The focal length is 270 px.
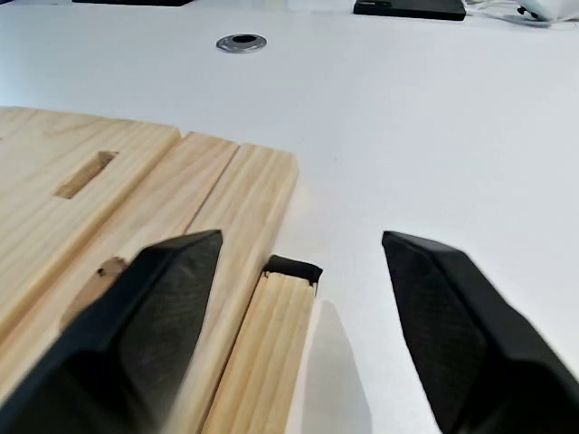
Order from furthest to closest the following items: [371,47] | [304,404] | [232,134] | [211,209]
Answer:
[371,47] > [232,134] > [211,209] > [304,404]

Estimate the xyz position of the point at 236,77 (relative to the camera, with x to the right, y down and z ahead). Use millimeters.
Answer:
(-57, -149, 270)

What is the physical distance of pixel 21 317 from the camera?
0.319 feet

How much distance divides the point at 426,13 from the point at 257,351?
1.646 feet

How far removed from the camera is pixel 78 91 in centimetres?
25.5

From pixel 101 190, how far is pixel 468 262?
0.157 meters

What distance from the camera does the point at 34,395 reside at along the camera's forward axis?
0.041 meters

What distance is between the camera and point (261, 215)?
0.128m

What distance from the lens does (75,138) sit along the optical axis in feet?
0.540

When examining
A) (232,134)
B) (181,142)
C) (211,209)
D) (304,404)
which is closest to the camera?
(304,404)

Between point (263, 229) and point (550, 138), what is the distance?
0.727 feet

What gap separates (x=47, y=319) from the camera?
3.82 inches

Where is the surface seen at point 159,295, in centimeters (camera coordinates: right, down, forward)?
(-3.0, 1.5, 6.2)

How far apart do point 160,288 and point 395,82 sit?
0.899 ft

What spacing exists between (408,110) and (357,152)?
7.3cm

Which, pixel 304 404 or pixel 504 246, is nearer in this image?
pixel 304 404

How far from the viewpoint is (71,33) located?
0.371 m

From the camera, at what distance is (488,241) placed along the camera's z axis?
14.2 centimetres

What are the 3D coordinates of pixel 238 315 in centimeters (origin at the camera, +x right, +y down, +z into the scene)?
(-2.1, 3.1, 10.0)

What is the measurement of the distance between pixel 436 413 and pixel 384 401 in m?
0.035

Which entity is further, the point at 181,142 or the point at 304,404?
the point at 181,142

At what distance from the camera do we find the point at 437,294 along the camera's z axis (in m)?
0.065
